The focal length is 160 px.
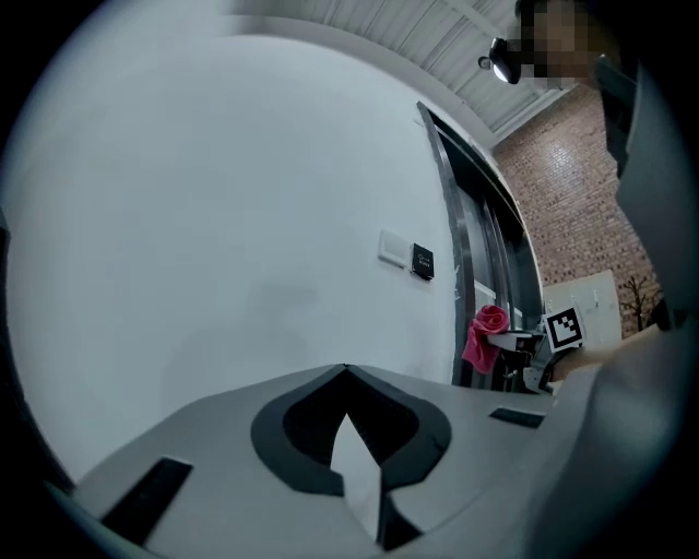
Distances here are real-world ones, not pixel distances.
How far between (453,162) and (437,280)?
1.29 metres

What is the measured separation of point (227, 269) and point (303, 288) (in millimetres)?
137

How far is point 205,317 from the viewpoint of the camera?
0.21 metres

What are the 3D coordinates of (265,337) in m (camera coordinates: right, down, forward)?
(-0.140, 0.105, 0.243)

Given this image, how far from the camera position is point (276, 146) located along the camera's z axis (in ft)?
1.12

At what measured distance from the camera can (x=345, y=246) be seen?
35.1cm

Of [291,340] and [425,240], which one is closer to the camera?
[291,340]

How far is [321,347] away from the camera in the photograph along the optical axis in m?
0.28

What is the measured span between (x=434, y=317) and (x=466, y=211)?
1180 millimetres

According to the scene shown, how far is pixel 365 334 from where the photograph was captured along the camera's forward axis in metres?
0.32

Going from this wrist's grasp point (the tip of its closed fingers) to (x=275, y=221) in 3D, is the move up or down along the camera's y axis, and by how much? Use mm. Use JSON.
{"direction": "up", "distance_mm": 159}

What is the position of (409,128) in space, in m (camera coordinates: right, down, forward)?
(0.329, -0.838, 0.730)

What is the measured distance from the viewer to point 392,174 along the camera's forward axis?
0.50m

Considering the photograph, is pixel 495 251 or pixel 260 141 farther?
pixel 495 251

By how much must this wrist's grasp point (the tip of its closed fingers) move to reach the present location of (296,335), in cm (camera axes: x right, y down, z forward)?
(-10.2, 5.2, 15.4)

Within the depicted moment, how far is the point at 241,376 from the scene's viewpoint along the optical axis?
0.21 m

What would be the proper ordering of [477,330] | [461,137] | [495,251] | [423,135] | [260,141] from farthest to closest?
1. [461,137]
2. [495,251]
3. [423,135]
4. [260,141]
5. [477,330]

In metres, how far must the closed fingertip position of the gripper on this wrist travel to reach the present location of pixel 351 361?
0.21

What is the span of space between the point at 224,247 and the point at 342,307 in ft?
0.80

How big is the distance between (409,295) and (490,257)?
1.24 meters

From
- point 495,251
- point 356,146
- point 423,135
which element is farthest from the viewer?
point 495,251

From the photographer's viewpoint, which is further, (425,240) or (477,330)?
(425,240)

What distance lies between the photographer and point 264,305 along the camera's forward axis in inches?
10.09

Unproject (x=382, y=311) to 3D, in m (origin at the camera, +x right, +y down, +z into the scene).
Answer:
(0.068, 0.081, 0.347)

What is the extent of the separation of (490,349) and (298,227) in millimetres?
453

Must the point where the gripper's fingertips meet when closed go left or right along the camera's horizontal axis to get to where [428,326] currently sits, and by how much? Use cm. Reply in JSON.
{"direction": "right", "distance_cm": 19.1}

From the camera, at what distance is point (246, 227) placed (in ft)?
0.90
